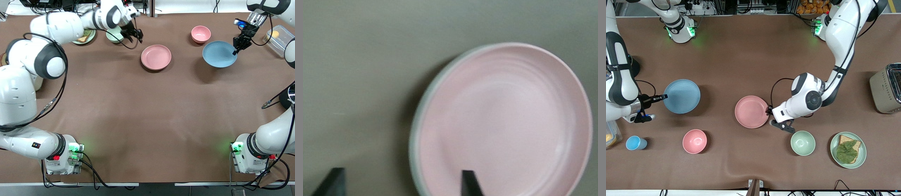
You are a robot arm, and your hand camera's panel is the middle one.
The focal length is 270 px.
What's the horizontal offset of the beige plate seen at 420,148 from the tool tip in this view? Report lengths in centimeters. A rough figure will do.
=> 1 cm to the right
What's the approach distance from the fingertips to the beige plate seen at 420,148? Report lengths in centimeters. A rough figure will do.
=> 9 cm
